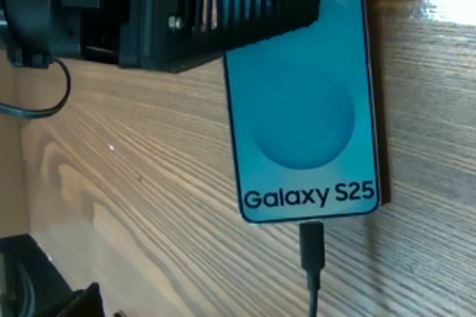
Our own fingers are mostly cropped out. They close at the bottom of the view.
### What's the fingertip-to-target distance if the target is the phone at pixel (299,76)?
~14.8 centimetres.

